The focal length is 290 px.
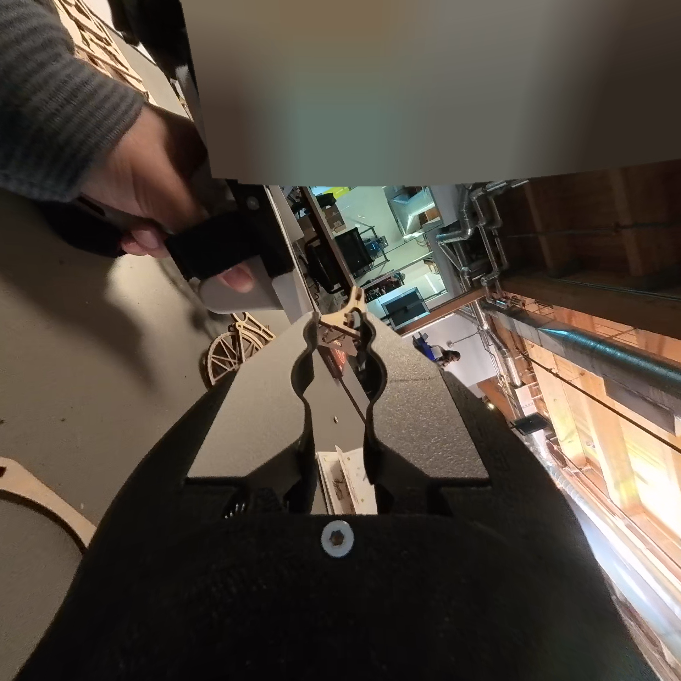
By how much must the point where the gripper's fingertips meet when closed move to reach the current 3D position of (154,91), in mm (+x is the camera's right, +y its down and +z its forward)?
(-230, -296, 202)

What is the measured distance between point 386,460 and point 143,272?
20.5cm

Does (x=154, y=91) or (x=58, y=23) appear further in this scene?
(x=154, y=91)

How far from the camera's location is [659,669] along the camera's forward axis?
419.0cm

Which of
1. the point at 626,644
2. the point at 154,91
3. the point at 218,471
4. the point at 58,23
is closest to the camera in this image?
the point at 626,644

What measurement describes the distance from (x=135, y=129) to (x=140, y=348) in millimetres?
108

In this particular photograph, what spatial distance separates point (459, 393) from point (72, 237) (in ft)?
0.664

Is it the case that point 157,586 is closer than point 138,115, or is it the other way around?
point 157,586

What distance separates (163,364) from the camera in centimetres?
17.5

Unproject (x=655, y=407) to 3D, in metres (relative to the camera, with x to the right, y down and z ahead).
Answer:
(2.771, 0.587, 2.509)

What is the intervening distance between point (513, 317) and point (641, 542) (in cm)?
412.7

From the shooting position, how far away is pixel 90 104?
11.3cm

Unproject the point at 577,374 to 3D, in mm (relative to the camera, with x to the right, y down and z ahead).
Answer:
(3623, 517, 4359)

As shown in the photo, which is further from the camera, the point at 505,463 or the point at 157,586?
the point at 505,463

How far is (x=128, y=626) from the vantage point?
4.1 centimetres

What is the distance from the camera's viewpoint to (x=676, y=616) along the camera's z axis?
3835mm

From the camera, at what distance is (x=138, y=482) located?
63 mm

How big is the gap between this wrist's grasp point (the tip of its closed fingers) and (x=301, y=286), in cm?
3.0

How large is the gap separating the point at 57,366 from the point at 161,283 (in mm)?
100

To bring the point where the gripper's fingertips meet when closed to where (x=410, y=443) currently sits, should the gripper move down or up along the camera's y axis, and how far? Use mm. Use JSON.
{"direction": "down", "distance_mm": 39}

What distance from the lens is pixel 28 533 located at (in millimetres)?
93

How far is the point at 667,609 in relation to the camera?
3.937 m

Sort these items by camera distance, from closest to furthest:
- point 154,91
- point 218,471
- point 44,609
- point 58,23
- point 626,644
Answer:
point 626,644 → point 218,471 → point 44,609 → point 58,23 → point 154,91

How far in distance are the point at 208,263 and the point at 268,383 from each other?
0.288 ft

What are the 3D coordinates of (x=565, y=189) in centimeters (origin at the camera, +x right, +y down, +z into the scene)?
(271.2, -182.1, 344.8)

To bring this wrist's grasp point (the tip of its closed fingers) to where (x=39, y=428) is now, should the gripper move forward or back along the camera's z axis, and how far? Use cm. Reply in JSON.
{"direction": "back", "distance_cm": 4.6}

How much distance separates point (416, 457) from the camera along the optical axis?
68 millimetres
